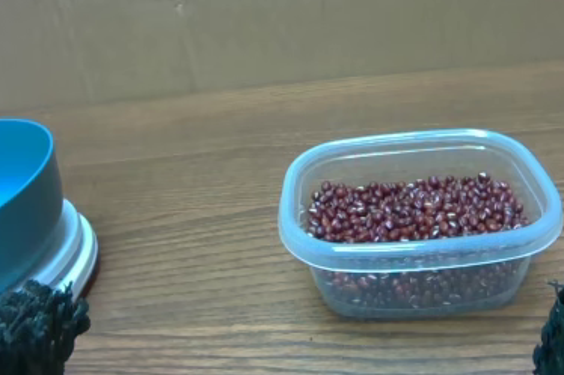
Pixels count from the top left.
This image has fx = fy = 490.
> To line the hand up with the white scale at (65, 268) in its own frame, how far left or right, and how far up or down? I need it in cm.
The sideways and vertical offset from the gripper's axis to the white scale at (65, 268) is 17.0 centimeters left and 15.1 centimeters down.
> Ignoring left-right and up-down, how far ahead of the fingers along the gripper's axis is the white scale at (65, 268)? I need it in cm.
The forward distance from the fingertips along the tool axis to the white scale at (65, 268) is 18.9 centimeters.
